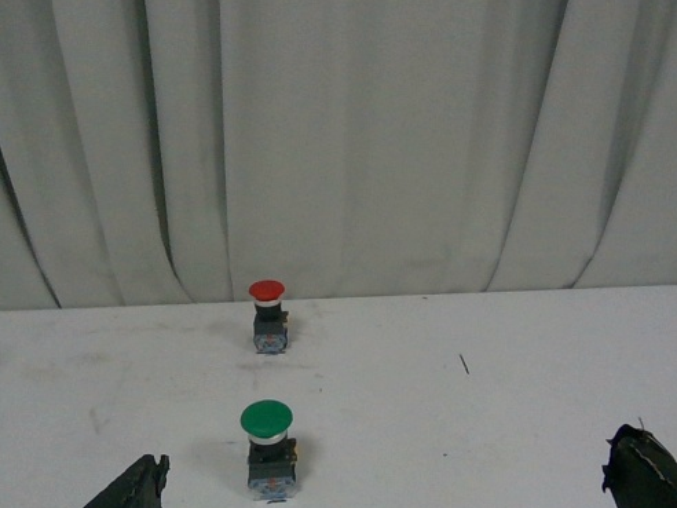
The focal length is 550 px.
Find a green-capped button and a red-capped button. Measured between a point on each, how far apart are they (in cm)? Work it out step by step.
Green-capped button: at (266, 417), depth ~ 39.6 cm
Red-capped button: at (269, 289), depth ~ 58.0 cm
Offset across the image ~ 10.8 cm
Depth offset = 58.0 - 39.6 = 18.4 cm
Distance = sqrt(offset across the image**2 + depth offset**2) = sqrt(10.8**2 + 18.4**2) = 21.3 cm
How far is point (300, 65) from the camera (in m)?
0.545
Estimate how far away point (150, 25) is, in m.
0.518
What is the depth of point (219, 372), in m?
0.584
